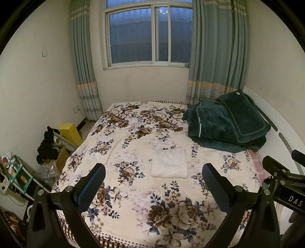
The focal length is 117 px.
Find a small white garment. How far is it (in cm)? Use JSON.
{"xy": [169, 162], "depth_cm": 85.8}
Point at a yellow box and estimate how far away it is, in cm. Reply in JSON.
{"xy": [70, 133], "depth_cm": 147.4}
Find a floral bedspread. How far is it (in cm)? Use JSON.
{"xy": [133, 133], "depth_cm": 117.2}
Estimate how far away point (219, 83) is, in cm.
155.6
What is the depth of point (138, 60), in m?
1.746
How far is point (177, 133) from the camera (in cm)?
113.8
